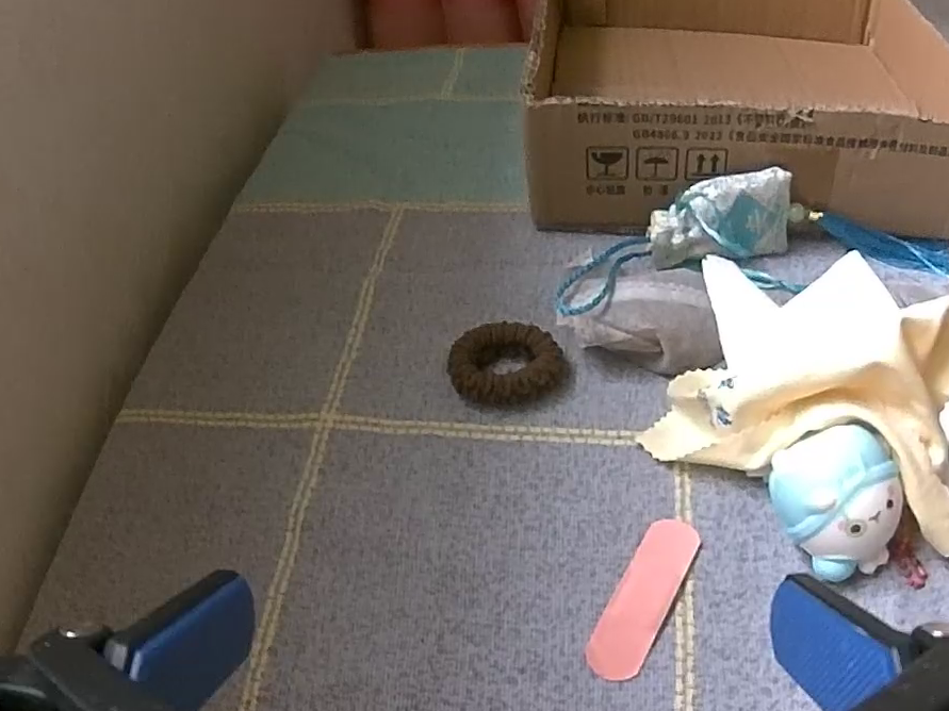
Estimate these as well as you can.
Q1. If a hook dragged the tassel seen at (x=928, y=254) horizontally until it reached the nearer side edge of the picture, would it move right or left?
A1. right

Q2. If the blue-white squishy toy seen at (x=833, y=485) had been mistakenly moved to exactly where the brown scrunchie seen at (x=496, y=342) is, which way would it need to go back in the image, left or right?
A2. right

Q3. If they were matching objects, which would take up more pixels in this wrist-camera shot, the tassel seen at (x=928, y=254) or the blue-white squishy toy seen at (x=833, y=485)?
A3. the blue-white squishy toy

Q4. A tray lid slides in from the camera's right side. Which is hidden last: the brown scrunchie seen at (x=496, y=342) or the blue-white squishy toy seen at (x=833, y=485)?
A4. the brown scrunchie

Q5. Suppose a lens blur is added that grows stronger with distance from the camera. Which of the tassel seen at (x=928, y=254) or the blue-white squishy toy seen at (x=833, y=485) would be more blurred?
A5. the tassel

